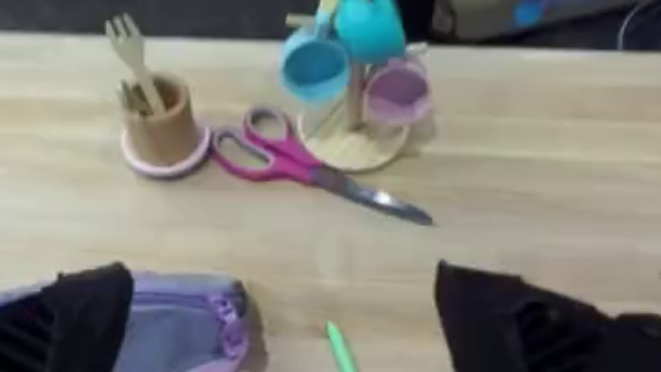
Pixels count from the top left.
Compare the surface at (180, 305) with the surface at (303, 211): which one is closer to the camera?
The surface at (180, 305)
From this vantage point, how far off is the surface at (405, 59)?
55.1 centimetres
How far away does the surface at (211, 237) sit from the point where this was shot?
55.7 centimetres
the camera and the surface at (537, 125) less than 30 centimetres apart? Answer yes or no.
No
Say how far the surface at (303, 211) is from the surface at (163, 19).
154.3 centimetres
